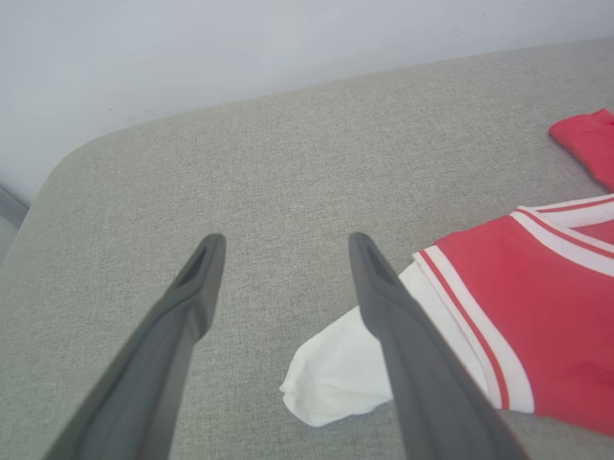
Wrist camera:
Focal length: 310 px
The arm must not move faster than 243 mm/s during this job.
Can you tell if the garment at pixel 581,331 is more than 10 centimeters away from the camera? Reply YES or NO.
=> YES
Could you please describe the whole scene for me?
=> A grey, fabric-like surface with a rounded corner fills most of the view, with a plain pale area behind it. A red and white garment with striped trim lies on the right, and a piece of red cloth shows near the right edge. Two dark gripper fingers reach in from the bottom.
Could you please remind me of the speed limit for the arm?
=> 243 mm/s
Which is more close to camera, the spot at 478,41 or the spot at 480,272?
=> The spot at 480,272
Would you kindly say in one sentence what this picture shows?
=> A red and white garment lies on a grey, fabric-like surface in front of two dark gripper fingers.
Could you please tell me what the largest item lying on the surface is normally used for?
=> Being worn as clothing
